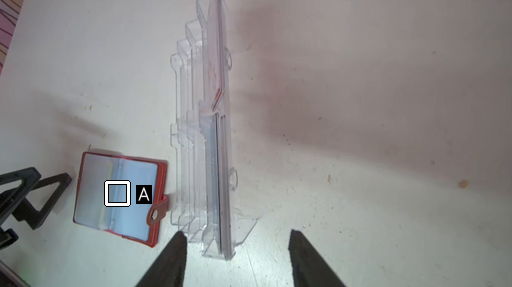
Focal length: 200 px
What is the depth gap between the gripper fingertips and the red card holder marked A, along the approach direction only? 15.8 cm.
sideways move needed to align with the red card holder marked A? 16.8 cm left to line up with the red card holder marked A.
